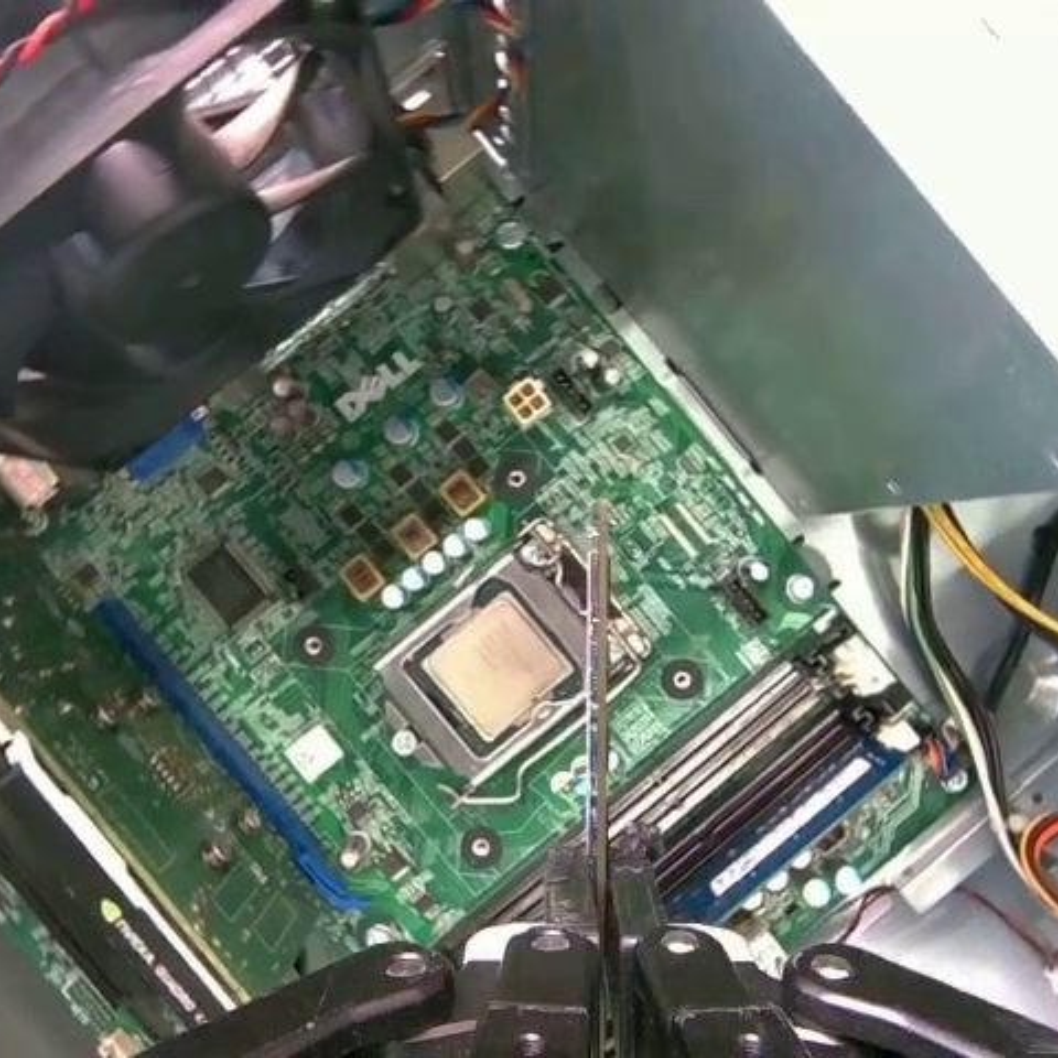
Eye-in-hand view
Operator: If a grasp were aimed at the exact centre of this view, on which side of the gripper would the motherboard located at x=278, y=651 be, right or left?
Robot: Left
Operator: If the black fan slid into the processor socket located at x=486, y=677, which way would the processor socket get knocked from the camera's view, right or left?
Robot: Right
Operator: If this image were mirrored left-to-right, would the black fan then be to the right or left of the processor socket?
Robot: Right
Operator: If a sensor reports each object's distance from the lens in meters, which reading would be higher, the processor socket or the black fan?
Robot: The processor socket
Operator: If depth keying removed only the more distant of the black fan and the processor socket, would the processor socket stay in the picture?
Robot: No
